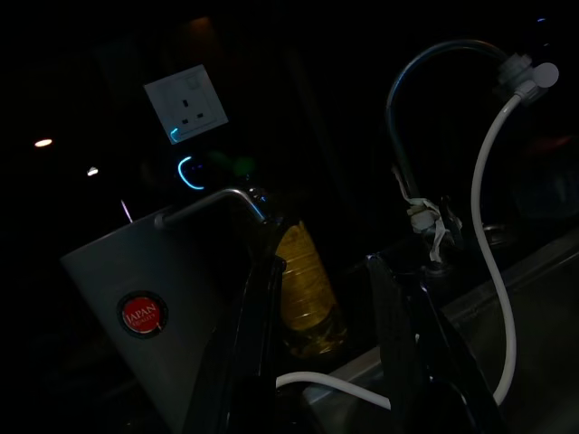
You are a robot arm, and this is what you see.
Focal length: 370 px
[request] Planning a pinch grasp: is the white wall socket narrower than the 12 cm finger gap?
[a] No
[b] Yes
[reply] b
